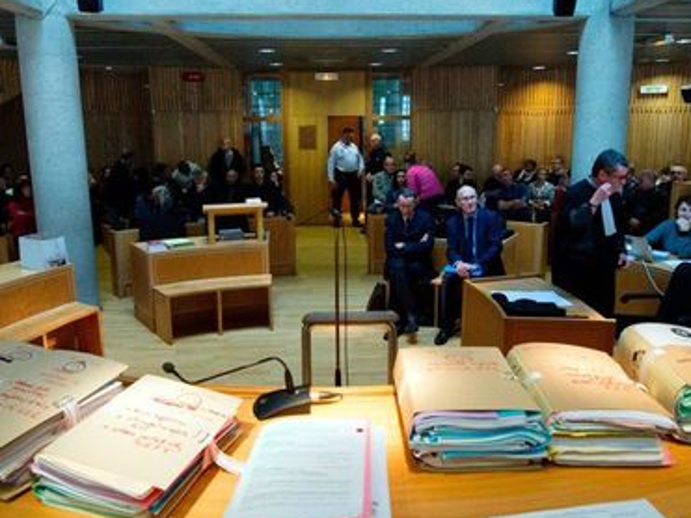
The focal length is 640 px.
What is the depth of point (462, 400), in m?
1.481
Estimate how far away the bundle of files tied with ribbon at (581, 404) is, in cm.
149.1
